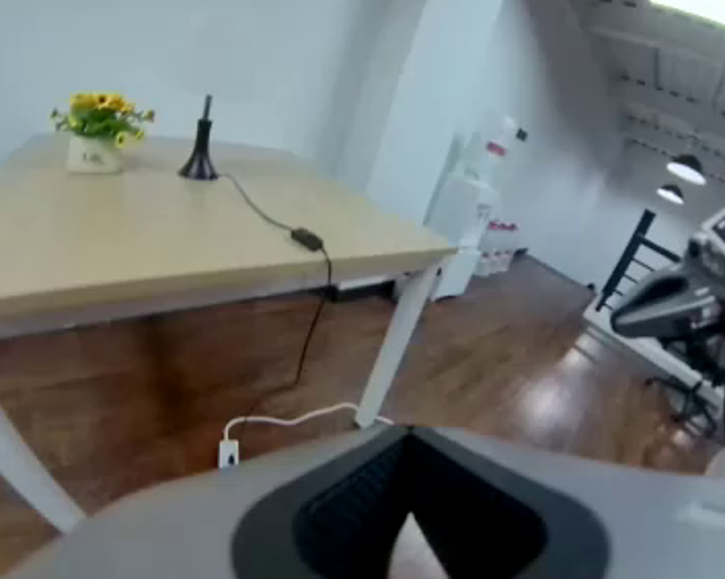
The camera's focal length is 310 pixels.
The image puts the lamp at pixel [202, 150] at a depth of 0.63 metres.
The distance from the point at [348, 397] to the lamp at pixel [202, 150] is 0.95 metres.
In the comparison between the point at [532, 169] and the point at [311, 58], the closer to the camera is the point at [311, 58].
